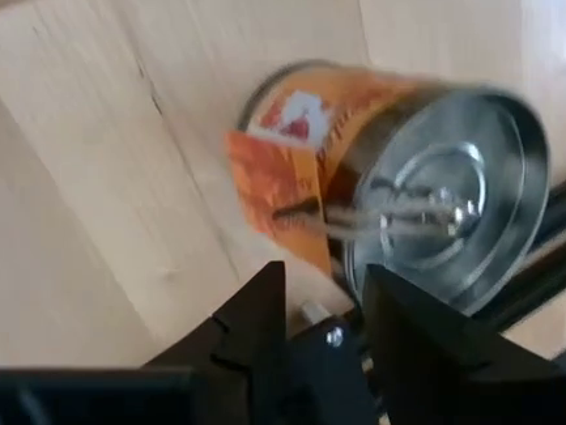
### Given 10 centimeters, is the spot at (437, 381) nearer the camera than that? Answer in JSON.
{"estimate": true}

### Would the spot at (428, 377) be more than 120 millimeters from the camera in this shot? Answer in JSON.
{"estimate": false}

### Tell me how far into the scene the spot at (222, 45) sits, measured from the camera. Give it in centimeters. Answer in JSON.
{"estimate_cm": 16.1}

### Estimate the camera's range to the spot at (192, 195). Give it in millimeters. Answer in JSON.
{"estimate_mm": 178}

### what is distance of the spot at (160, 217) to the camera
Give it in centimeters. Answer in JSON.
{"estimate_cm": 17.6}

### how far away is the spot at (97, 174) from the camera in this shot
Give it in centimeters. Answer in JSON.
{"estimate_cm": 16.0}

